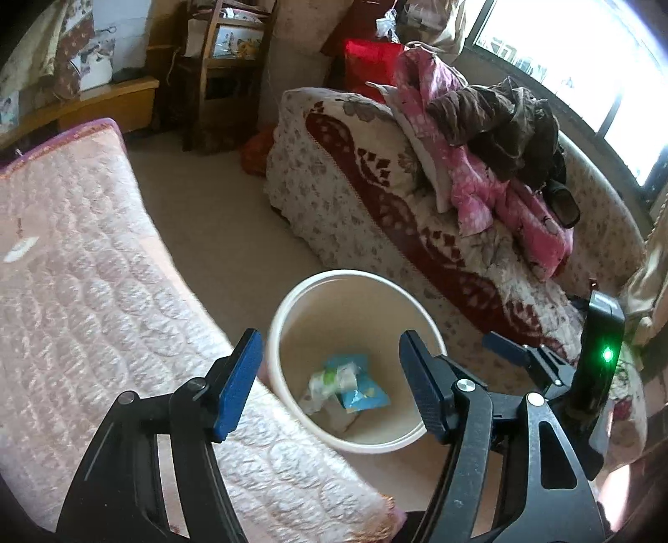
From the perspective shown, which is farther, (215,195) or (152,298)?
(215,195)

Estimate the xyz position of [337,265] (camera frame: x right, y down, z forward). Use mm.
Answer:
(21, -24, 838)

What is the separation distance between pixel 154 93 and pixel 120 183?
110.9 cm

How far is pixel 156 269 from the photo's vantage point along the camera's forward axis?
0.655 feet

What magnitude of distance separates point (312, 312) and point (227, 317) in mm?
376

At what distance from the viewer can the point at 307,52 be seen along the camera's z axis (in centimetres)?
105.7

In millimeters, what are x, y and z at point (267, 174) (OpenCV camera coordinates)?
(-242, -375, 913)

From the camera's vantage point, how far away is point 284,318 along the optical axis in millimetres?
309

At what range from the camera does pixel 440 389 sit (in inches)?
2.83

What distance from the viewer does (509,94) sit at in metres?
0.51

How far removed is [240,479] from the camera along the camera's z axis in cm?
12.2

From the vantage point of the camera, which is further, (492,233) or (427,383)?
(492,233)

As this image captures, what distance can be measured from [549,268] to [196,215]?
46.32 inches

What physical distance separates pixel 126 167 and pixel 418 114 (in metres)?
0.61

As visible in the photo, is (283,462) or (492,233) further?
(492,233)

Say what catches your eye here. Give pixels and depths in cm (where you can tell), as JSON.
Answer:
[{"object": "pink quilted mattress", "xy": [84, 267]}, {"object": "floral red-patterned sofa", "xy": [376, 176], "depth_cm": 57.6}]

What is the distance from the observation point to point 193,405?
0.205ft

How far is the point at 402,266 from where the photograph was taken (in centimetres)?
61.7
